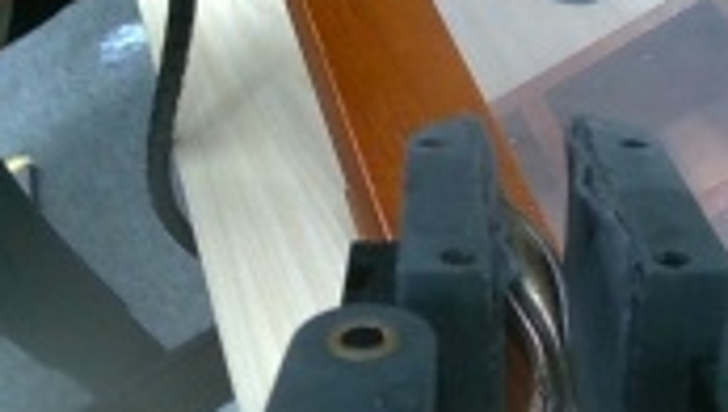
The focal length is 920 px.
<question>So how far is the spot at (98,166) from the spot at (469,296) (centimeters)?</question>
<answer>172.3</answer>
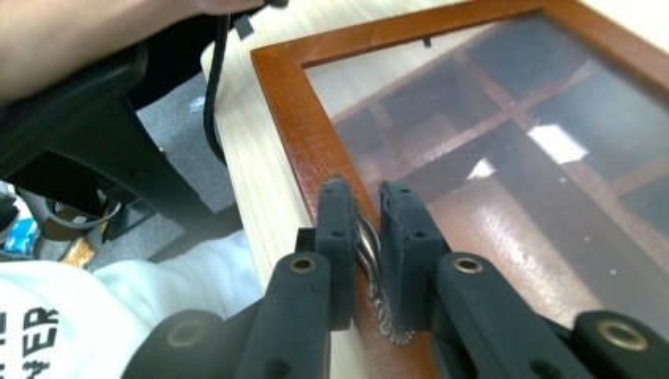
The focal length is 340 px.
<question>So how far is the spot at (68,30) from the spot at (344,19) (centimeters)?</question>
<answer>26.3</answer>
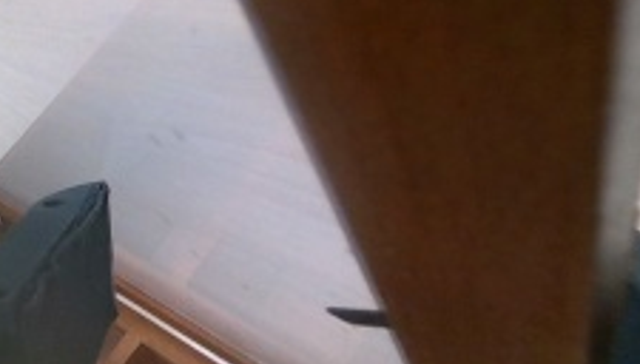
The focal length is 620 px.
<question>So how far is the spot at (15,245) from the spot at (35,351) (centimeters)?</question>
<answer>1.6</answer>
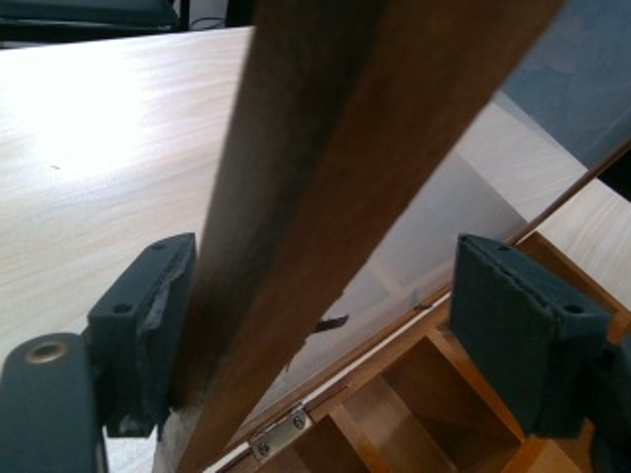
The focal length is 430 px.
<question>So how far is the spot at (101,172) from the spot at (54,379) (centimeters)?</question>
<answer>23.4</answer>
